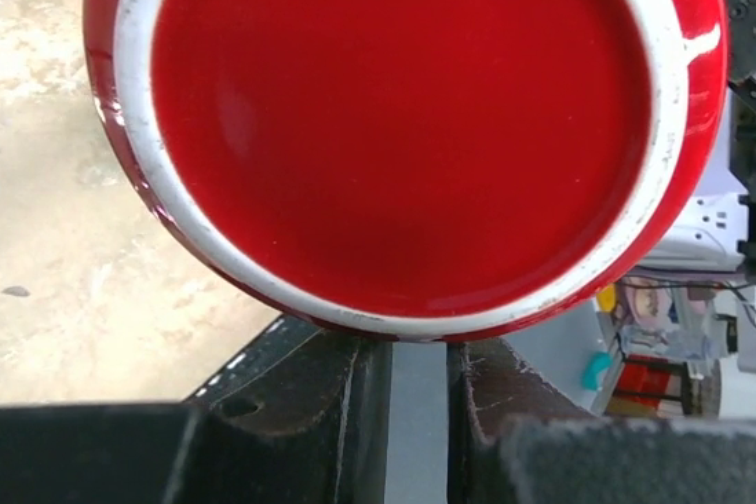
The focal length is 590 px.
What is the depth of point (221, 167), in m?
0.084
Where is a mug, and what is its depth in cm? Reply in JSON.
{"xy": [406, 32], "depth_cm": 7.7}
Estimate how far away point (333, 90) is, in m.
0.080
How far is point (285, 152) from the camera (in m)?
0.084
